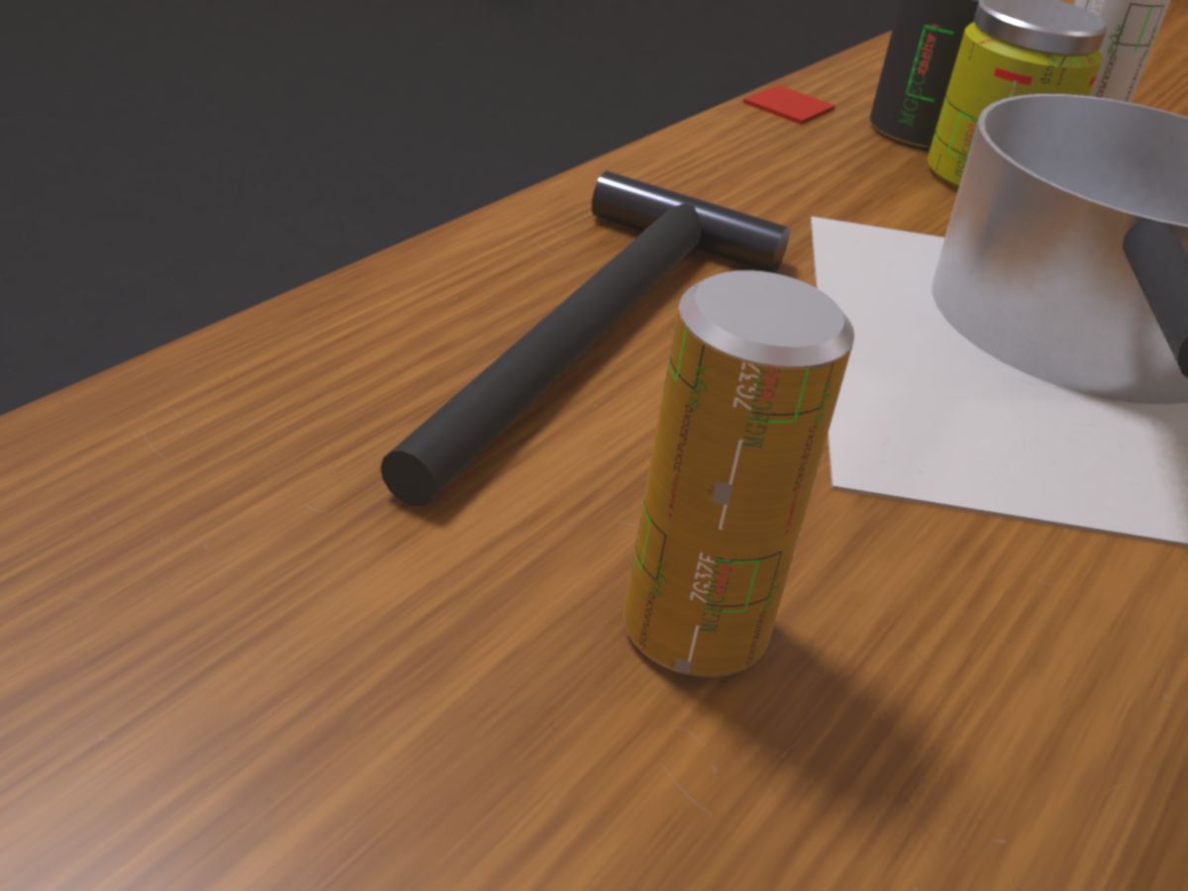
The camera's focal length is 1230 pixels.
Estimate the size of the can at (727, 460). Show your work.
Physical size ≈ 13.8 cm
Opposite edges: (669, 668), (780, 275)
Size in the image = √((780 − 669)² + (668 − 275)²) = 408 px
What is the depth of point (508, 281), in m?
0.639
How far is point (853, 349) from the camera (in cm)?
62.0
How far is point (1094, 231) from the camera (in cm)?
56.9
